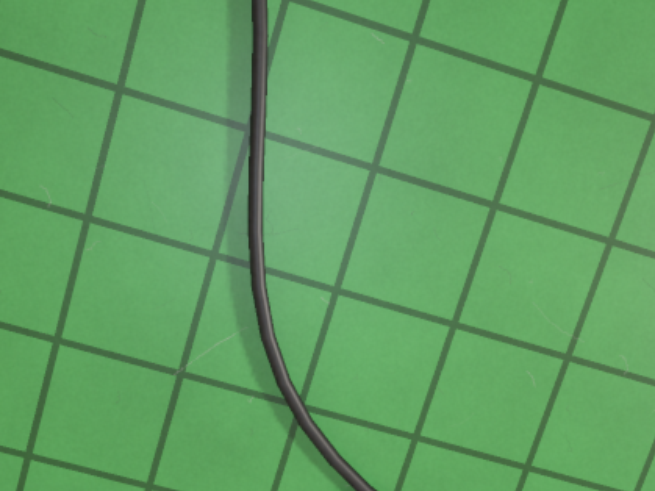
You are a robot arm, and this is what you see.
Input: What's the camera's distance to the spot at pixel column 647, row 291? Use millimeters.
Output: That's 177 mm.
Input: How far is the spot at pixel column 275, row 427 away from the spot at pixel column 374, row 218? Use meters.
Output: Around 0.063 m, point to point.
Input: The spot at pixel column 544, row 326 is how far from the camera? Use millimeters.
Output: Maybe 176 mm.
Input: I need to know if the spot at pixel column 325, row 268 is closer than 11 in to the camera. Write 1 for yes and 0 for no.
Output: 1
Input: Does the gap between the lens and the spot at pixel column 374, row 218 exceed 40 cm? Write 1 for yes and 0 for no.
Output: 0
